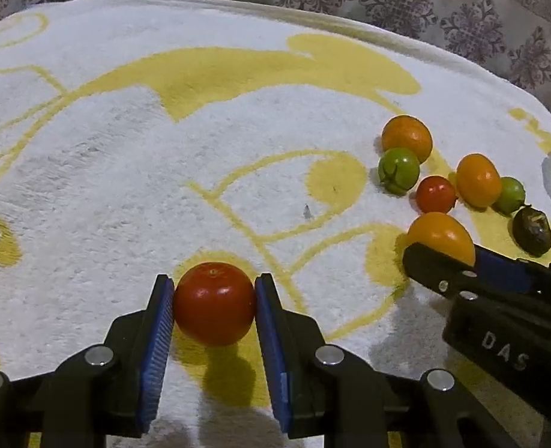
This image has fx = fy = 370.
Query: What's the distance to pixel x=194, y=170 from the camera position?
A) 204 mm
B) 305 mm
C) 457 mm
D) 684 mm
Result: A) 204 mm
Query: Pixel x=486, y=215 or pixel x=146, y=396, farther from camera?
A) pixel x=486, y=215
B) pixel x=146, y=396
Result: A) pixel x=486, y=215
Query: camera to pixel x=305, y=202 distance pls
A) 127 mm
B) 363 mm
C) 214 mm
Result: C) 214 mm
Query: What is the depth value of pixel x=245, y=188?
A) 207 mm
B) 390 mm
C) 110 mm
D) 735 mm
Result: A) 207 mm
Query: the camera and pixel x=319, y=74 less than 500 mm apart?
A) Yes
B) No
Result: A) Yes
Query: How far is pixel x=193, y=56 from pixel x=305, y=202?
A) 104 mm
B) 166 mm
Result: B) 166 mm
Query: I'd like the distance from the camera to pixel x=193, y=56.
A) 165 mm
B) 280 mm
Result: B) 280 mm
